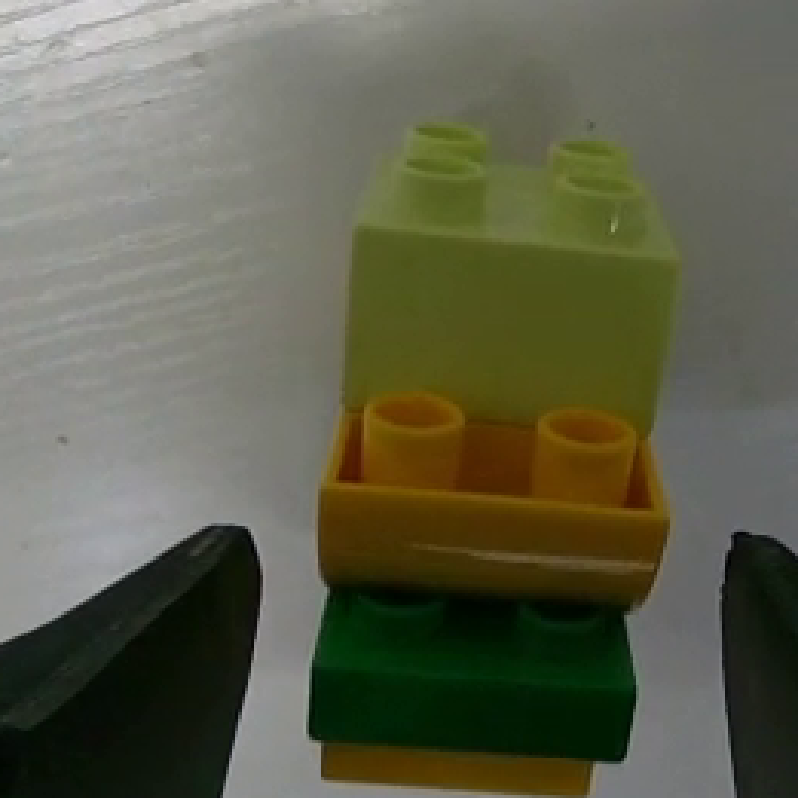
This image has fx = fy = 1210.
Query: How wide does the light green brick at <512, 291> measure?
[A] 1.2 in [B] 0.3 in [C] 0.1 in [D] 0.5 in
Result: A
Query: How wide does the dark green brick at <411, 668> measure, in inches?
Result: 0.6 in.
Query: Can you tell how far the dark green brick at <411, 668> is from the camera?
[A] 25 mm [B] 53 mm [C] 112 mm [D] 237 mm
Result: C
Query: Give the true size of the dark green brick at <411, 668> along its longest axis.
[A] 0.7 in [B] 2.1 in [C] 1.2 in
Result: C
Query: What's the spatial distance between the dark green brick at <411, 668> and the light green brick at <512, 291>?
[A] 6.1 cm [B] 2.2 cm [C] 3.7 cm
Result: C
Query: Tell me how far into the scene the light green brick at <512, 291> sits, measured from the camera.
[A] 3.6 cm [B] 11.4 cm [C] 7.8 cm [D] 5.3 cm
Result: B
